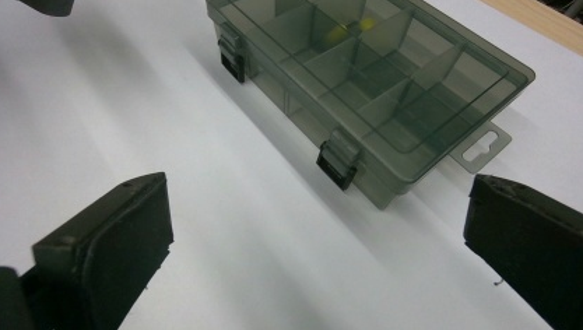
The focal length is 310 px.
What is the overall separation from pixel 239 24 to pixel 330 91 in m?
0.09

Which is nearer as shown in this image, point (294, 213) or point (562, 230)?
point (562, 230)

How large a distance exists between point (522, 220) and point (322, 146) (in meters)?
0.12

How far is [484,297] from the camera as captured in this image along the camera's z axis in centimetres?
17.2

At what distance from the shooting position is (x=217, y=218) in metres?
0.19

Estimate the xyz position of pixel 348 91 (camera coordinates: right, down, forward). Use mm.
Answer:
(46, -58, 242)

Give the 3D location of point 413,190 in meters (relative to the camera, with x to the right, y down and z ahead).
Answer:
(0.081, 0.017, 0.203)

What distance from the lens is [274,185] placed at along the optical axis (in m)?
0.20

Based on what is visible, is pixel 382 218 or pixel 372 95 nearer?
pixel 382 218

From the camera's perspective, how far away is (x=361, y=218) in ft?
0.63

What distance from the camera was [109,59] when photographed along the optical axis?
0.25 m

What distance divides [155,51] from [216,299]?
20.7 cm

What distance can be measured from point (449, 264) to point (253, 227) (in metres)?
0.12

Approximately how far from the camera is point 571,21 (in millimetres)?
340

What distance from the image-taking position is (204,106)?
230mm

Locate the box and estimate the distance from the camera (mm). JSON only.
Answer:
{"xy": [373, 74], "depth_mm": 220}

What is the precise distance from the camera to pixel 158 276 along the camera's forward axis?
0.556ft

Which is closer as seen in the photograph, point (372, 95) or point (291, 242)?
point (291, 242)
